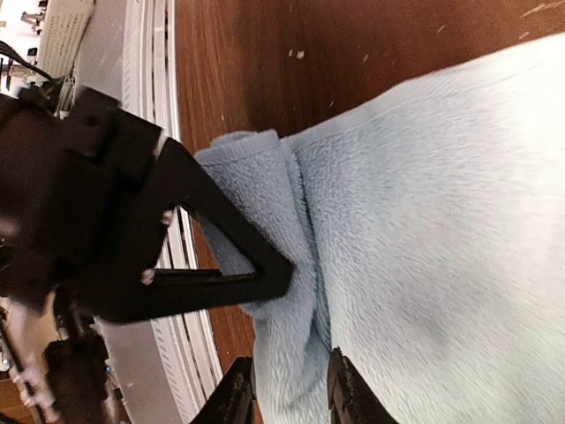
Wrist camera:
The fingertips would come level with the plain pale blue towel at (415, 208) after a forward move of 43 mm.
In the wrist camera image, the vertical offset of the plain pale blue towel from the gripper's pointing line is 42 mm up.
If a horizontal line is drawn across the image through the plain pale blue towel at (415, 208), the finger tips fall below it.
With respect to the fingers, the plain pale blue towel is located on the right.
